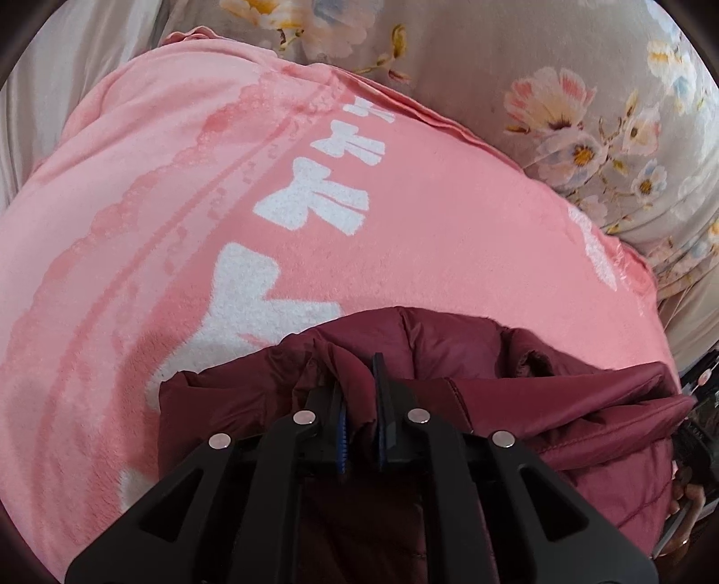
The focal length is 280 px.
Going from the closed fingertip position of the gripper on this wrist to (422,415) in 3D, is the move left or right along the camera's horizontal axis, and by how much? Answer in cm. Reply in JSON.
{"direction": "right", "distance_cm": 1.9}

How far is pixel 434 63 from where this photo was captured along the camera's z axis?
358mm

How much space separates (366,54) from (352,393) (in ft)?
1.805

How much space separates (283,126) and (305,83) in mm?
136

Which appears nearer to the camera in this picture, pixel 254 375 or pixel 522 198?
pixel 254 375

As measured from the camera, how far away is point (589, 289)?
341 mm

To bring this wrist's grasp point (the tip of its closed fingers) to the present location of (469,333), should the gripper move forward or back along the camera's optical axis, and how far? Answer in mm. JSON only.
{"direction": "forward", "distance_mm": 27}

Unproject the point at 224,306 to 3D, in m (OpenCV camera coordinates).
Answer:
(-0.076, 0.009, 0.144)

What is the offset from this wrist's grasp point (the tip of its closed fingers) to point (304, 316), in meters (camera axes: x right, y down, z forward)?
(-0.032, -0.020, 0.029)

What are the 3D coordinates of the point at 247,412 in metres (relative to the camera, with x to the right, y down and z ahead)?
(-0.043, 0.046, 0.092)

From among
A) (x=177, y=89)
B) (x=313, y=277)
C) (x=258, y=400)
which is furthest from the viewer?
(x=177, y=89)

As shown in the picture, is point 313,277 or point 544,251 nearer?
point 313,277

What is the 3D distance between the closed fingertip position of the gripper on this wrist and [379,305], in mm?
62

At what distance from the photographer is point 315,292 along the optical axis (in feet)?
0.568

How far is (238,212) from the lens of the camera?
0.194 metres

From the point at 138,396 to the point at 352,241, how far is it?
0.183 m

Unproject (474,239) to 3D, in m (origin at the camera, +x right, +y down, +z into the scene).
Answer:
(0.129, -0.057, 0.287)

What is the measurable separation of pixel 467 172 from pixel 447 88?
19.1 centimetres

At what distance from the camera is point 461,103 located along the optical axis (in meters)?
0.422

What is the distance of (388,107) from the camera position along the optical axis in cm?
44.2

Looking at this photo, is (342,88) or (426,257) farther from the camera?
(342,88)

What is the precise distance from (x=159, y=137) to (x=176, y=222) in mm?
151

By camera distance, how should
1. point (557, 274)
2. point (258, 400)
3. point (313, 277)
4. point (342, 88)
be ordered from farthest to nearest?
point (342, 88) > point (557, 274) > point (313, 277) > point (258, 400)

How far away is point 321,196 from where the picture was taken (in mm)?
240

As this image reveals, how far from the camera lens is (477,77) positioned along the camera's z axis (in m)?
0.357

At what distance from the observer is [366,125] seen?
0.372m

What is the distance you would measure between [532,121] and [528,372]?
0.526 meters
